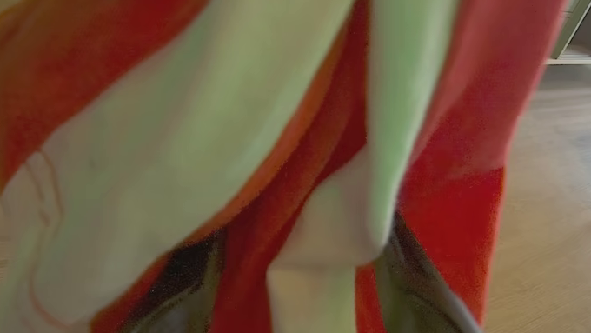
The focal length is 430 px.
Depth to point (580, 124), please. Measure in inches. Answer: Maybe 63.7 in.
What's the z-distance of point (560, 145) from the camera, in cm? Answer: I'd estimate 144.0 cm.
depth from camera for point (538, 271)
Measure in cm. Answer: It's 91.9 cm away.
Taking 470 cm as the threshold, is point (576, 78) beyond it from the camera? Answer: no
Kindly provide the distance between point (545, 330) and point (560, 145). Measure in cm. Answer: That's roughly 85.7 cm.
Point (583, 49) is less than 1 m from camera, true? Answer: no
